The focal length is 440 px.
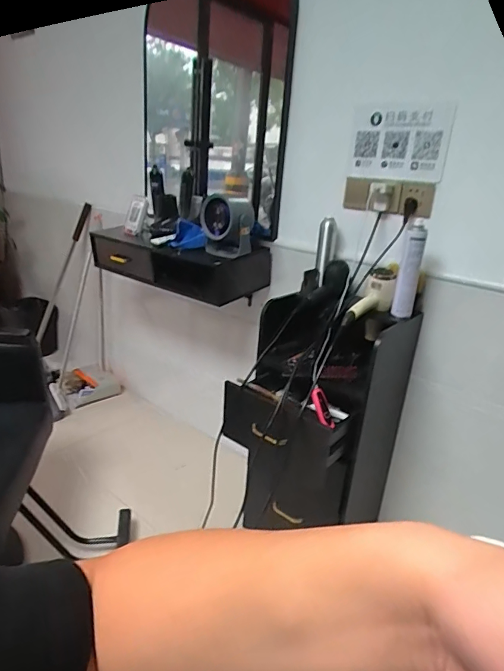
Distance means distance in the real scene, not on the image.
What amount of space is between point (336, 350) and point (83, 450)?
1.172m

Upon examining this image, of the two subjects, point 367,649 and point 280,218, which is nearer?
point 367,649

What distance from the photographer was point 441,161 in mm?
1112

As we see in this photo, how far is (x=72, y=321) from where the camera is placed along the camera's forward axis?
2404mm

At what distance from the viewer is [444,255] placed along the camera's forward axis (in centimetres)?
115.2

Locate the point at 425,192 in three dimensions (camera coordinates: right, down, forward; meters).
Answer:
(0.451, -0.374, 1.143)

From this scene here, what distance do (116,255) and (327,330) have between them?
0.879 metres

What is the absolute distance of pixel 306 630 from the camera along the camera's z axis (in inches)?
7.29

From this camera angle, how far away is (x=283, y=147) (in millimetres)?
1401

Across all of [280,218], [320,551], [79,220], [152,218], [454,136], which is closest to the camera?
[320,551]

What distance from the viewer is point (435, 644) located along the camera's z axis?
0.154m

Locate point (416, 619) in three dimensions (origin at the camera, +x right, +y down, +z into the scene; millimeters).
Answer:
(59, 102, 158)

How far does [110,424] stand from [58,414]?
0.234m

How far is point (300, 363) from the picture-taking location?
1.133 m

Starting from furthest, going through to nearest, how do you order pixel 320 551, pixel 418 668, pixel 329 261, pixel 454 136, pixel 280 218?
pixel 280 218, pixel 329 261, pixel 454 136, pixel 320 551, pixel 418 668

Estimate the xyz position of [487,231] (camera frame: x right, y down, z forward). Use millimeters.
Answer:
(574, -253, 1070)

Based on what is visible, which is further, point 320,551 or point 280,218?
point 280,218

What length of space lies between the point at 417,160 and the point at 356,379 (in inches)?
23.17

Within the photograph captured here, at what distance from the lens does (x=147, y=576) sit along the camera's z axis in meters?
0.254

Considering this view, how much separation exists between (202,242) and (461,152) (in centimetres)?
78.4

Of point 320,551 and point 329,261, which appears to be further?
point 329,261

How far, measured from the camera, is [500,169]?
3.335 feet

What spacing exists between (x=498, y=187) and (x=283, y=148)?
2.167 ft
